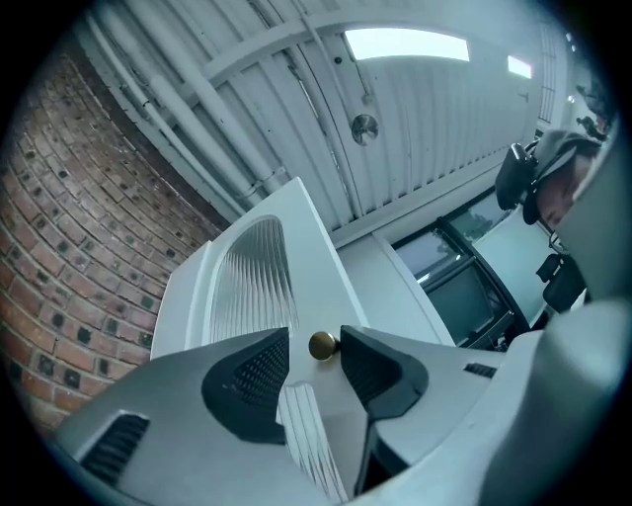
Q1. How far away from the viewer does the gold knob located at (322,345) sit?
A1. 0.10 meters

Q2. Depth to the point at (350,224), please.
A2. 1.81 meters

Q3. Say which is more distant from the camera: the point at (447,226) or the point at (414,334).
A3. the point at (447,226)

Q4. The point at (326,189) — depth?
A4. 1.45 meters

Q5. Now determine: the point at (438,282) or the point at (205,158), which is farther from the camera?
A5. the point at (438,282)

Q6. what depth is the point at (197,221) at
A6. 0.71 meters

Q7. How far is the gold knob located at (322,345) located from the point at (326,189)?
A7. 1.52 meters

